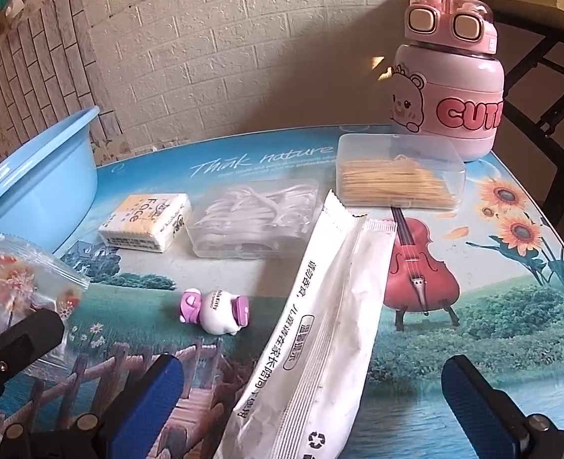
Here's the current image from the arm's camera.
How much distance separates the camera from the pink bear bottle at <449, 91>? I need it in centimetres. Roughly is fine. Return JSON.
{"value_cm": 20}
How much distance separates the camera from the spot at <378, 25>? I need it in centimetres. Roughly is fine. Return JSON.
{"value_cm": 62}
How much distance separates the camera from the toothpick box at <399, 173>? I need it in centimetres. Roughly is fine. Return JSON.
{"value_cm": 21}
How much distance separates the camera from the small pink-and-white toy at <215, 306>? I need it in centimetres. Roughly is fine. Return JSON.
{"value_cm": 14}
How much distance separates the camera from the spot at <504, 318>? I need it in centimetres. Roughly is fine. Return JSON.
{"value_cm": 12}
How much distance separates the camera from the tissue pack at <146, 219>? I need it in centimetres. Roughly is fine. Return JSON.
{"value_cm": 20}
